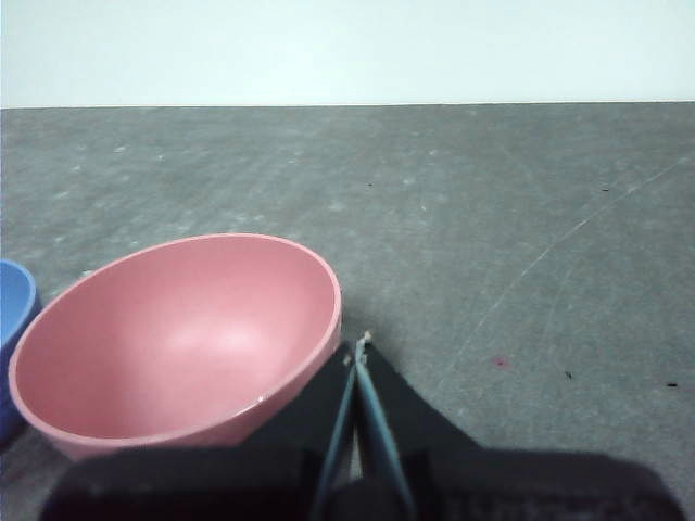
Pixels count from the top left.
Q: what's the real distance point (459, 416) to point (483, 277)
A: 5.1 in
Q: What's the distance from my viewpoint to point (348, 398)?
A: 4.0 in
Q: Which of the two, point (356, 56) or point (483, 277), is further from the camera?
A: Point (356, 56)
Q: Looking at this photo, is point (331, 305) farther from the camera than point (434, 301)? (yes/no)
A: No
